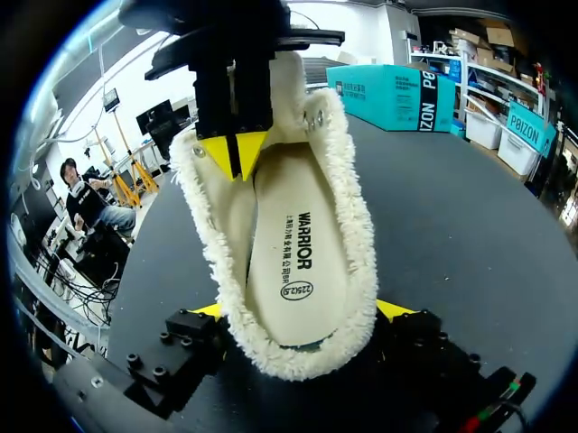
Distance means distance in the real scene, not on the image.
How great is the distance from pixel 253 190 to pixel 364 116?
1.253 ft

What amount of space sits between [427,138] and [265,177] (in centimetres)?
35.9

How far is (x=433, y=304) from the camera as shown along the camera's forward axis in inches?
3.84

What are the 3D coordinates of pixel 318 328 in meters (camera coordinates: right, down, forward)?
(0.007, 0.043, 0.074)

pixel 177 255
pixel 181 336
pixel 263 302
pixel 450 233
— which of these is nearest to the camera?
pixel 181 336

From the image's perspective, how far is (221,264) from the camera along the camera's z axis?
81 millimetres

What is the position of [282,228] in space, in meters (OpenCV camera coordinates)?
(-0.012, -0.001, 0.118)

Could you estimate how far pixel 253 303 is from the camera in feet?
0.285

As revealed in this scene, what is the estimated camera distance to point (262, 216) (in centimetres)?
12.6

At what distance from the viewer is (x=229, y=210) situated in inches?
4.64

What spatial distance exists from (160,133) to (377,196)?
2.672 meters

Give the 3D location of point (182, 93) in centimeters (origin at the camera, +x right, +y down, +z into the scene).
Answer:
(-190.2, -219.3, 200.3)

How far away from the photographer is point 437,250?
0.125 metres

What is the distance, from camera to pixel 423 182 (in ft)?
0.623

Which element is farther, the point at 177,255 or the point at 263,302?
the point at 177,255

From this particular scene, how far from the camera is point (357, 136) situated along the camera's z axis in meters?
0.307

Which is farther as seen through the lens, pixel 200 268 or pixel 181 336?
pixel 200 268

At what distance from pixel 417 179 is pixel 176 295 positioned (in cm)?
28.1

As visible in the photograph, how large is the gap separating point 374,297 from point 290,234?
0.203 ft

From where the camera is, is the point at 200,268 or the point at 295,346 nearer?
the point at 295,346

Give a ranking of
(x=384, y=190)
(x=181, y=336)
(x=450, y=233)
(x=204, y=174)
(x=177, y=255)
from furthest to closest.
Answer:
(x=384, y=190)
(x=177, y=255)
(x=450, y=233)
(x=204, y=174)
(x=181, y=336)

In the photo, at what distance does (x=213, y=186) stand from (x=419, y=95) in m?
0.419

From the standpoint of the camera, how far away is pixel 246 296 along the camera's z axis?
0.090 m
